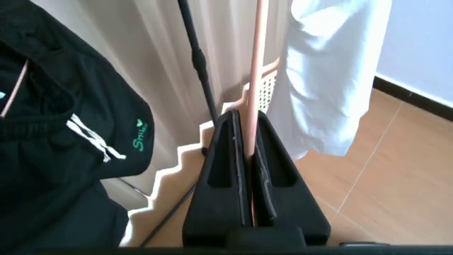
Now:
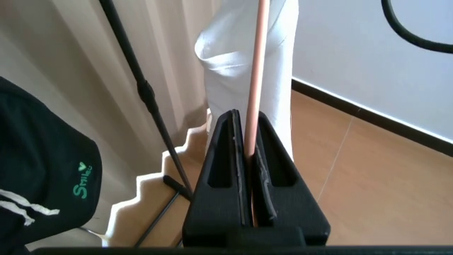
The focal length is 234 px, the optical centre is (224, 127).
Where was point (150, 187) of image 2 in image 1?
[189, 157]
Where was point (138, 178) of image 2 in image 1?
[179, 148]
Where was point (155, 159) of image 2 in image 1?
[195, 130]
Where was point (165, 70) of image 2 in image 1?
[211, 45]
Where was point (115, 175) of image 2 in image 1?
[162, 142]
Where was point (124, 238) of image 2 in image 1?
[165, 201]
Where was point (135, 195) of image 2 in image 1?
[177, 164]
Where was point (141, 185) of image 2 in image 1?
[182, 155]
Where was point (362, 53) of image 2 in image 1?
[420, 30]
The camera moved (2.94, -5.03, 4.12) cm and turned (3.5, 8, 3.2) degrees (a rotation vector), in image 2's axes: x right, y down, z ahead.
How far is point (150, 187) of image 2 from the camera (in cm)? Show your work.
In image 1: (189, 157)
Lens distortion: small
With the camera's turn undone = (189, 157) rotated by (-3.5, -8, -3.2) degrees = (156, 176)
Parallax in y = 176 - 187 = -11 px
Pixels from centre = 176 - 127 = 49 px
Depth = (focal length · move down - pixels from centre · move ahead) / parallax = (234 · (-5.03) - 49 · 4.12) / (-11) = (-1177.02 - 201.88) / (-11) = -1378.9 / (-11) = 125.4 cm
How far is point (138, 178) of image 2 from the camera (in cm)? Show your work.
In image 1: (179, 148)
Lens distortion: small
With the camera's turn undone = (179, 148) rotated by (-3.5, -8, -3.2) degrees = (145, 167)
Parallax in y = 167 - 178 = -11 px
Pixels from centre = 167 - 127 = 40 px
Depth = (focal length · move down - pixels from centre · move ahead) / parallax = (234 · (-5.03) - 40 · 4.12) / (-11) = (-1177.02 - 164.8) / (-11) = -1341.82 / (-11) = 122.0 cm
